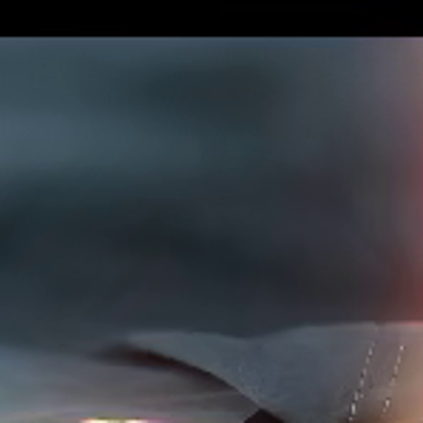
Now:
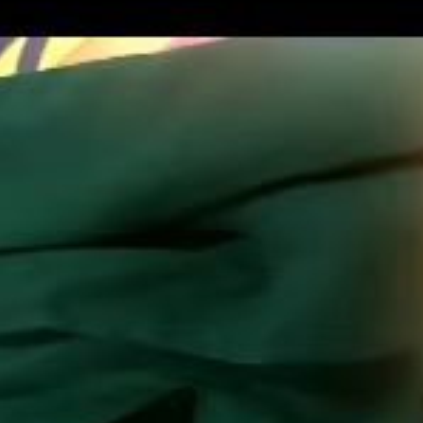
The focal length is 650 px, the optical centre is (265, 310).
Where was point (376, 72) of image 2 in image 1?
out of view
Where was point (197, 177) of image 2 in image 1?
out of view
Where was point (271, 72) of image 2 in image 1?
out of view
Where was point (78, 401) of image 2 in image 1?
out of view
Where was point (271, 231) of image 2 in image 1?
out of view
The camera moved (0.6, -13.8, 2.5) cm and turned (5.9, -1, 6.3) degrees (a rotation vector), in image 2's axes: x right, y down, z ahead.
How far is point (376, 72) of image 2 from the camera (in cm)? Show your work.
Same point in image 1: out of view, so can't triangulate
Estimated depth: about 16.6 cm
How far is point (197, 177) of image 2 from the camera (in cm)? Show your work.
Same point in image 1: out of view, so can't triangulate
Estimated depth: about 18.4 cm
